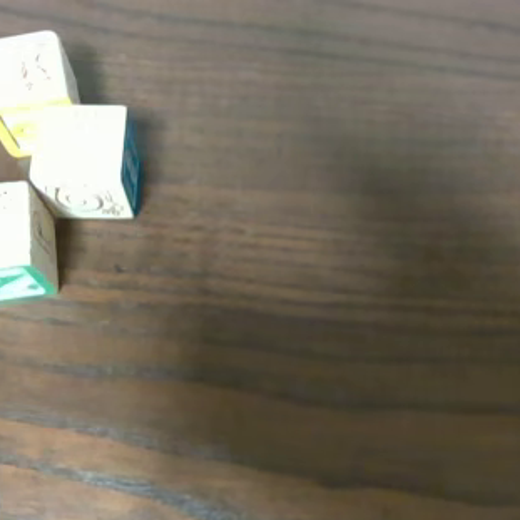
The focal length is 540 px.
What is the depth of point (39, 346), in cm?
19.0
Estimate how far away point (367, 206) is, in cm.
21.3
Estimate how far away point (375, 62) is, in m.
0.235
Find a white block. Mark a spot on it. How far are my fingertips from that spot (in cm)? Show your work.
Where the fingertips would meet: at (251, 497), depth ≈ 9.5 cm
White block: at (84, 159), depth ≈ 18.0 cm
Ahead = object depth - fingertip depth = 18.0 - 9.5 = 8.5 cm
Right of the fingertips ≈ -5.6 cm
Down from the fingertips ≈ -8.1 cm
Distance = √(ahead² + right² + down²) = √(8.5² + (-5.6)² + (-8.1)²) = 13.0 cm
